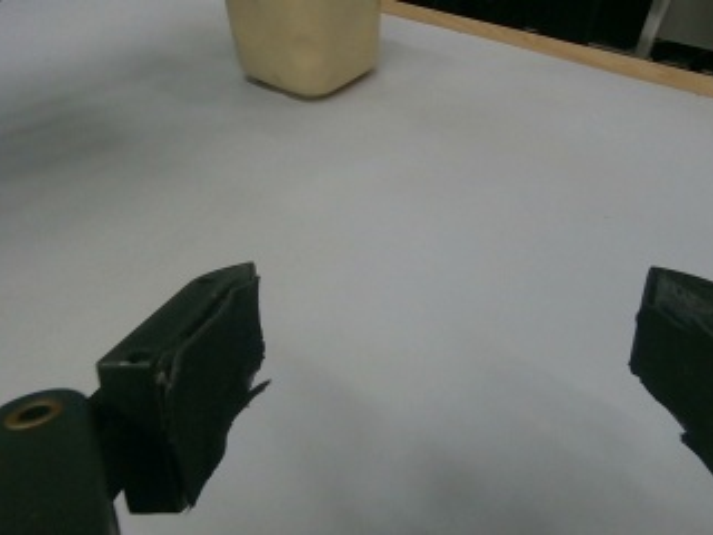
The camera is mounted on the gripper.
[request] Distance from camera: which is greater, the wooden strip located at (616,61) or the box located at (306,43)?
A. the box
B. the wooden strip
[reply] B. the wooden strip
